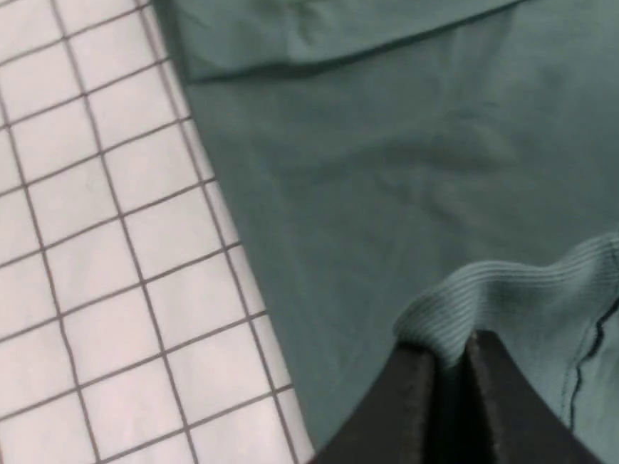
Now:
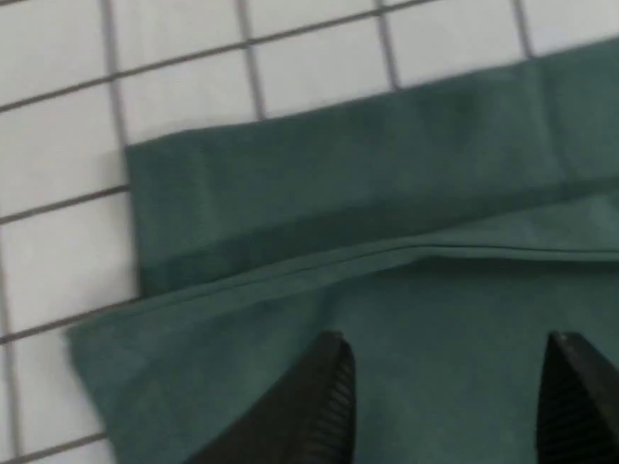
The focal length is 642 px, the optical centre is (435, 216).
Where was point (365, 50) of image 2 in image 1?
out of view
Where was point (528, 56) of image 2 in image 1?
out of view
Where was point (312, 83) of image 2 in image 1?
out of view
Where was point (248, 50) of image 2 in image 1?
out of view
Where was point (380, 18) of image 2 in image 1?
out of view
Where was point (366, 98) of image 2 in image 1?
out of view
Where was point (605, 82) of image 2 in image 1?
out of view
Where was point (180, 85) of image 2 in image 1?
out of view
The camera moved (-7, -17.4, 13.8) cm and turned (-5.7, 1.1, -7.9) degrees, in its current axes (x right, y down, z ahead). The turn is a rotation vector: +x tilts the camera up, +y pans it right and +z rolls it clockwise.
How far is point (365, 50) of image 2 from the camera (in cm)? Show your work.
In image 1: out of view, so can't triangulate
Depth by eye ≈ 22.0 cm
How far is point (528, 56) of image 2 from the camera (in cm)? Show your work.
In image 1: out of view, so can't triangulate
Depth by eye ≈ 21.7 cm
